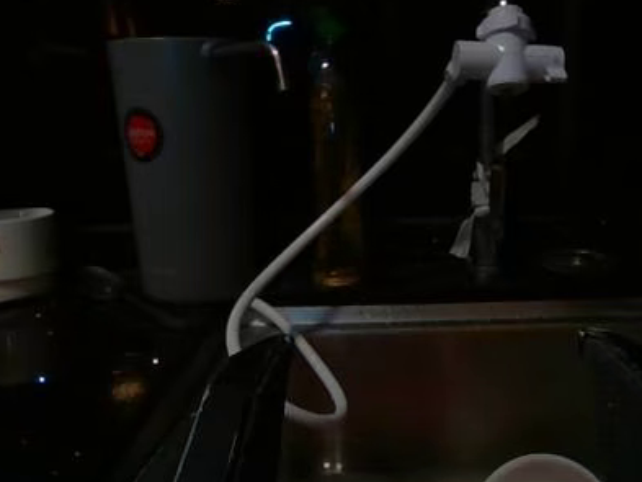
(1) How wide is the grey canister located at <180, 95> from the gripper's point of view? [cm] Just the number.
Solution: 10.7
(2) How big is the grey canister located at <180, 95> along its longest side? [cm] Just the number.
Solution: 23.3
